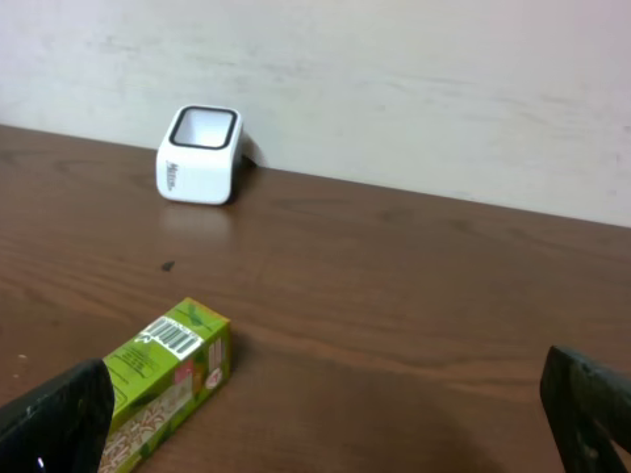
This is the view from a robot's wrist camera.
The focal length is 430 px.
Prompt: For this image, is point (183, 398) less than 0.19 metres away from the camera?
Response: no

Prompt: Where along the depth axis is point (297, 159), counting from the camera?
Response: It's 0.59 metres away.

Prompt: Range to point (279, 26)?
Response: 0.52 metres from the camera.

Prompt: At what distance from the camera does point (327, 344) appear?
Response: Somewhere near 0.33 metres.

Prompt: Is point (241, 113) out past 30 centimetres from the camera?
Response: yes

